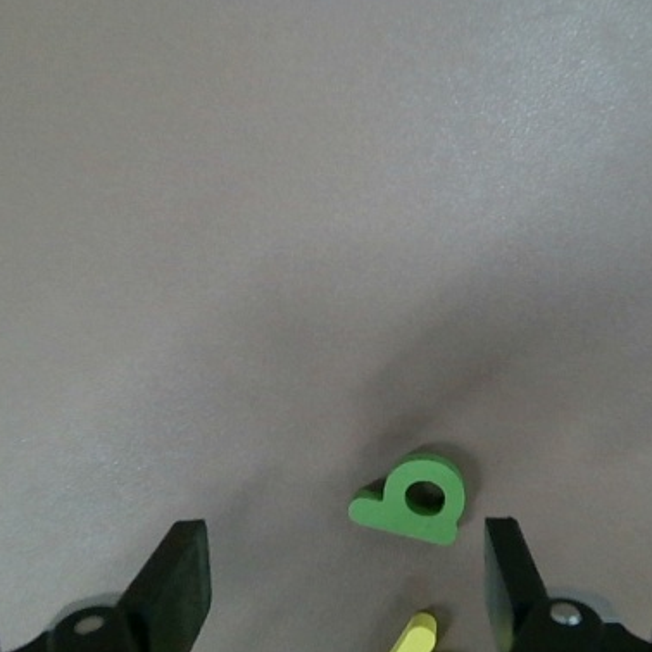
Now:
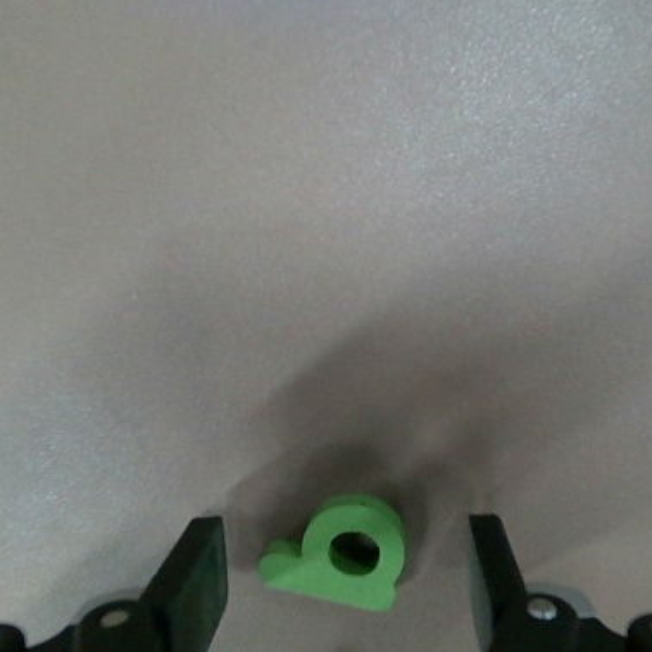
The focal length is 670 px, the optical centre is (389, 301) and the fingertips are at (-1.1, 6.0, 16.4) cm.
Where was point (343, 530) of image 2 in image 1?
[416, 480]
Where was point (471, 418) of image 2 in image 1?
[518, 394]
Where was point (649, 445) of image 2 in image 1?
out of view
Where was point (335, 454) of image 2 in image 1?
[410, 420]
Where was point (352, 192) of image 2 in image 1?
[424, 215]
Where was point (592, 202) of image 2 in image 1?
[612, 224]
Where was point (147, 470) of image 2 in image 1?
[261, 434]
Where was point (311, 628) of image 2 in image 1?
[389, 559]
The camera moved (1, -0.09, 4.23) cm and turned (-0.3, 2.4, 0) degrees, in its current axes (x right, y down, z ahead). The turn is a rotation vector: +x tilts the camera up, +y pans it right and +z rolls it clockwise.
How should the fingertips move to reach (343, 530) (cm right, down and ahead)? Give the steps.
In image 1: (416, 480)
Lens distortion: small
Corrected for the turn = (416, 480) rotated by (0.3, -2.4, 0) degrees = (388, 476)
Parallax in y = 476 - 530 = -54 px
Pixels from centre = 476 - 301 = 175 px
Depth = (focal length · move down - pixels from centre · move ahead) / parallax = (670 · (-0.09) - 175 · 4.23) / (-54) = (-60.3 - 740.25) / (-54) = -800.55 / (-54) = 14.8 cm
Right of the camera = (x - centre x) · depth / focal length = (343 - 389) · 14.8 / 670 = -1.0 cm
Down from the camera = (y - centre y) · depth / focal length = (530 - 301) · 14.8 / 670 = 5.1 cm
From the fingertips = (right, down, depth) - fingertips = (-1.0, 5.1, 14.8) - (-1.1, 6.0, 16.4) = (0.1, -0.9, -1.6) cm
Between the fingers? maybe
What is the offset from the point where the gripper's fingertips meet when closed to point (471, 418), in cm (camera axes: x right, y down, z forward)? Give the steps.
In image 1: (518, 394)
Lens distortion: small
Corrected for the turn = (518, 394) rotated by (0.3, -2.4, 0) degrees = (489, 390)
Parallax in y = 390 - 418 = -28 px
Pixels from centre = 390 - 301 = 89 px
Depth = (focal length · move down - pixels from centre · move ahead) / parallax = (670 · (-0.09) - 89 · 4.23) / (-28) = (-60.3 - 376.47) / (-28) = -436.77 / (-28) = 15.6 cm
Right of the camera = (x - centre x) · depth / focal length = (471 - 389) · 15.6 / 670 = 1.9 cm
Down from the camera = (y - centre y) · depth / focal length = (418 - 301) · 15.6 / 670 = 2.7 cm
From the fingertips = (right, down, depth) - fingertips = (1.9, 2.7, 15.6) - (-1.1, 6.0, 16.4) = (3.0, -3.3, -0.8) cm
Between the fingers? no
